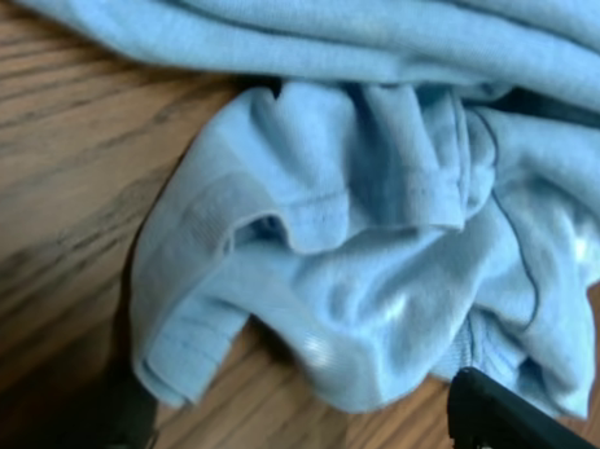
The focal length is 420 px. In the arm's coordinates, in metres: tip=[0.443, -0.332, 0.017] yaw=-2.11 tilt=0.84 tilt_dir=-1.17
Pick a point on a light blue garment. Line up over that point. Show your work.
Light blue garment: pixel (403, 205)
Going straight down, the gripper lands at: (256, 371)
Gap right in the picture: about 0.026 m
Gap up in the picture: about 0.044 m
Picture right, in the arm's axes = (cos(yaw), sin(yaw)) = (cos(-2.11), sin(-2.11)) = (-0.513, -0.858)
Picture up, in the arm's axes = (-sin(yaw), cos(yaw)) = (0.858, -0.513)
Move = gap right * picture right + gap up * picture up = 0.026 * (-0.513, -0.858) + 0.044 * (0.858, -0.513) = (0.024, -0.045) m
New position = tip + move = (0.443, -0.332) + (0.024, -0.045) = (0.467, -0.377) m
Length of the move = sqrt(0.024^2 + (-0.045)^2) = 0.051 m
Lined up already (within 0.02 m)? 0.051 >= 0.02, so no
